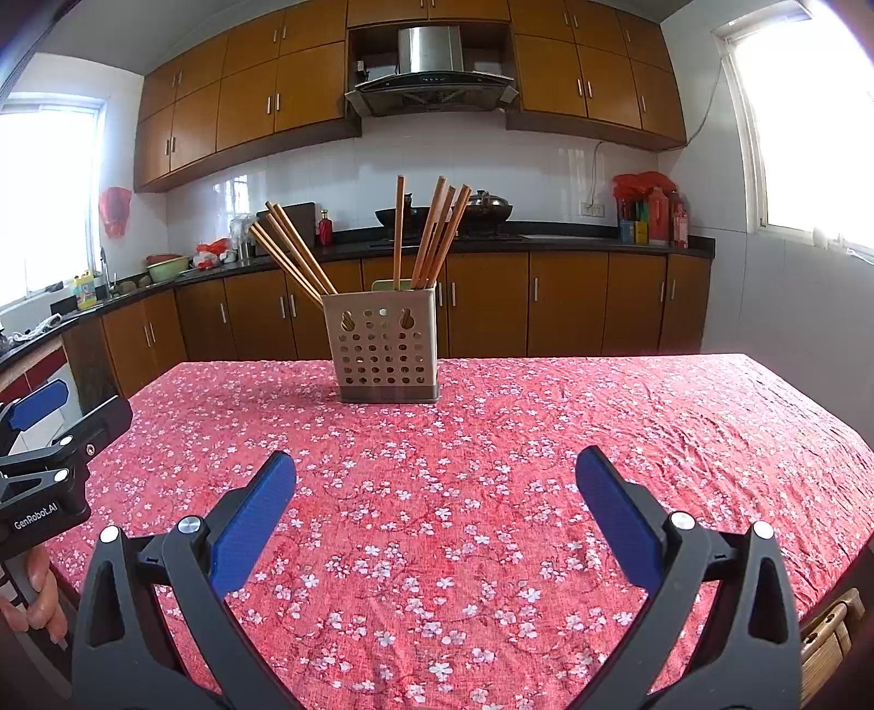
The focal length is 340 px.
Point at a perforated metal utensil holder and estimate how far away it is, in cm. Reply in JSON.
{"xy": [381, 333], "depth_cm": 39.1}
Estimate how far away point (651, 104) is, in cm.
128.3
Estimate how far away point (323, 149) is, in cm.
176.2
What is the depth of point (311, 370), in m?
0.527
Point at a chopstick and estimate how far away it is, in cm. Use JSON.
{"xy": [432, 218], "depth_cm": 30.3}
